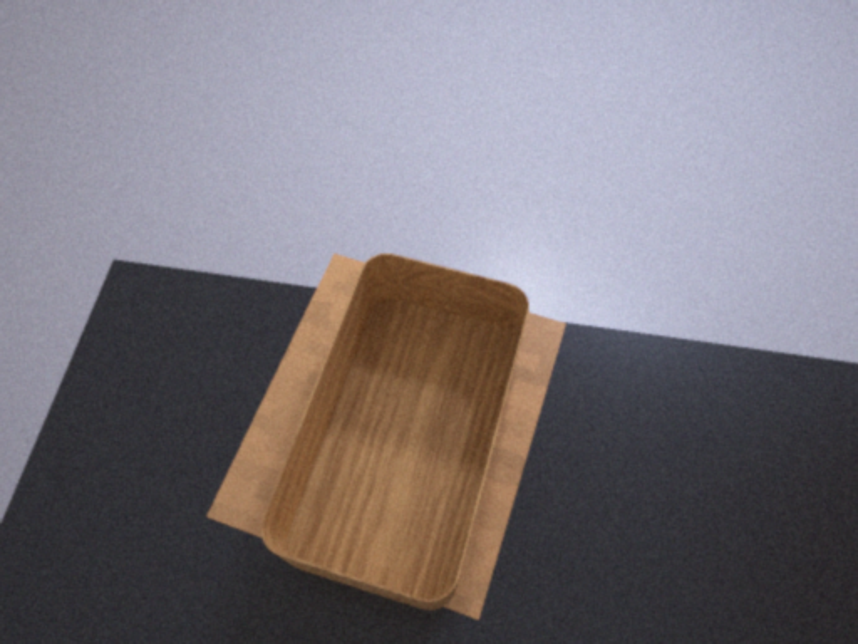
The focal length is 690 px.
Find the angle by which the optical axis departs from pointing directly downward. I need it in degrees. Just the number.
26

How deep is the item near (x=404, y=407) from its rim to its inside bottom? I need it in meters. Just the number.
0.09

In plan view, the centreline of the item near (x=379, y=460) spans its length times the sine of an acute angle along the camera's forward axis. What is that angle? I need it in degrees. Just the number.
73

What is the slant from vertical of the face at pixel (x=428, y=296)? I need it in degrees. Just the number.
0

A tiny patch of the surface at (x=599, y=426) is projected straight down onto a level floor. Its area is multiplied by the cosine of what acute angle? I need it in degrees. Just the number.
0

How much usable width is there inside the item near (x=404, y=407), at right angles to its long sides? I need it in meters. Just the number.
0.17

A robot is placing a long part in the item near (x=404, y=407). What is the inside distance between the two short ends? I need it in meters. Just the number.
0.30

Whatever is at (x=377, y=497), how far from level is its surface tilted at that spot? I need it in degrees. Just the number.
0

